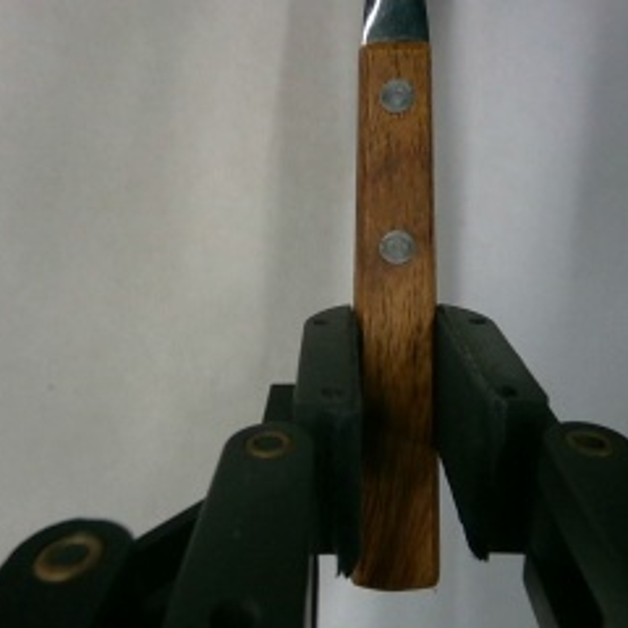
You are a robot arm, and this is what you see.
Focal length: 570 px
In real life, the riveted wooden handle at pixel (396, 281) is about 8.7cm long.
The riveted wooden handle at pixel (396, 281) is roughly 1.2cm across.
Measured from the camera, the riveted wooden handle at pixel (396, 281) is 8.9cm away.
